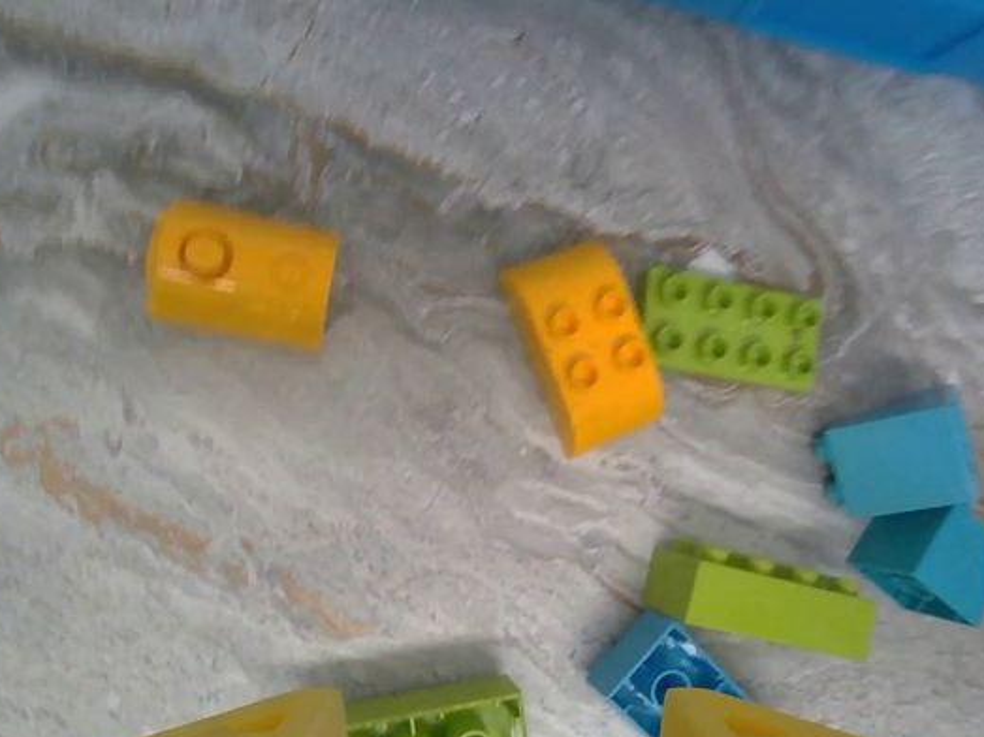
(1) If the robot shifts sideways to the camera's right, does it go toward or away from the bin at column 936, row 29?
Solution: Toward
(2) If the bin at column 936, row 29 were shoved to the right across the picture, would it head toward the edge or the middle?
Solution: The edge
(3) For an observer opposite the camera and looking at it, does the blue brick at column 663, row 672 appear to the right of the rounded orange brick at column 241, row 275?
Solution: No
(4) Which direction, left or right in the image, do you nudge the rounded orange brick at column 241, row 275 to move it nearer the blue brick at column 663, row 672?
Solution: Right
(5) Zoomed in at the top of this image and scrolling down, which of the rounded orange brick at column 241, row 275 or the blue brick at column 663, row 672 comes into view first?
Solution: The rounded orange brick
